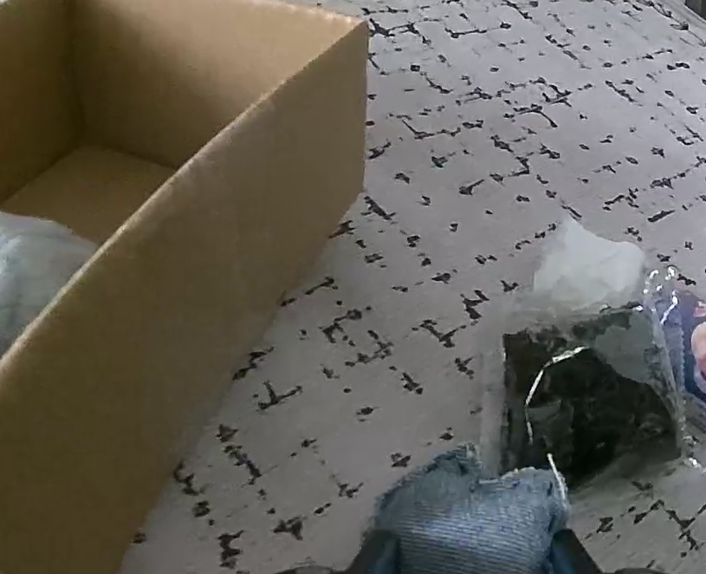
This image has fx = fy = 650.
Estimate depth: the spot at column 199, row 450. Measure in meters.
0.202
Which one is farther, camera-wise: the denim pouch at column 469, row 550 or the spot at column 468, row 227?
spot at column 468, row 227
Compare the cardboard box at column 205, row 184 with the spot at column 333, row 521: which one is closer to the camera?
cardboard box at column 205, row 184
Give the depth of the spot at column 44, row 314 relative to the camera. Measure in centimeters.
11.1
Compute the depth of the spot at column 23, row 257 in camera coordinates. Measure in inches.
6.2
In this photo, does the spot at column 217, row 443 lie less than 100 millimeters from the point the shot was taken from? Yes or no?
No
